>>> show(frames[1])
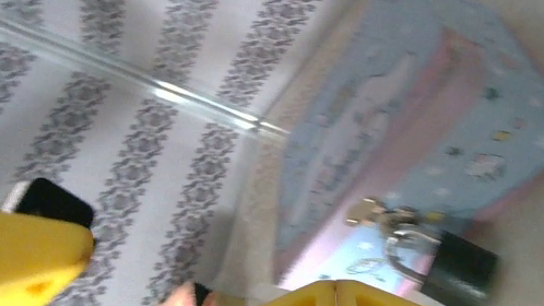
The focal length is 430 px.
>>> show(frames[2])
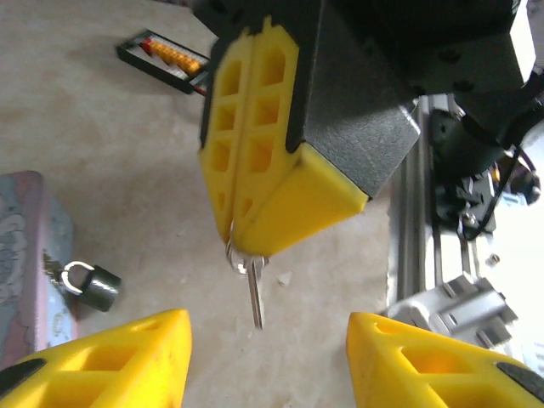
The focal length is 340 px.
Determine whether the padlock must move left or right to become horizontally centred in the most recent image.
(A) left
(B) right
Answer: B
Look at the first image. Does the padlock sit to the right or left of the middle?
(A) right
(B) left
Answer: A
